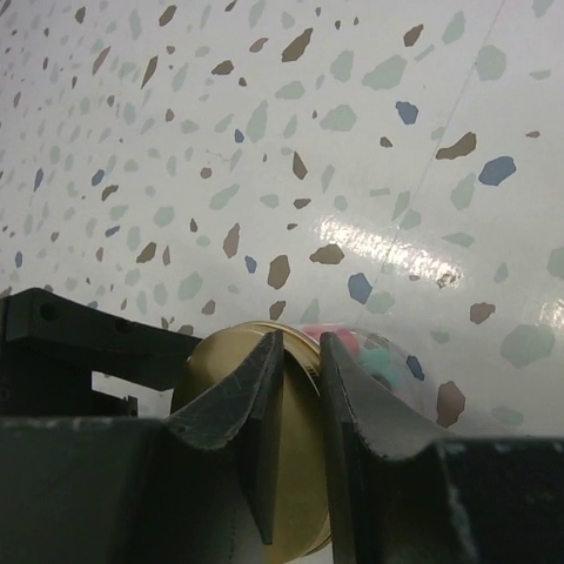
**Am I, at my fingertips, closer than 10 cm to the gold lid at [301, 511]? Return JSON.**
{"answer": true}

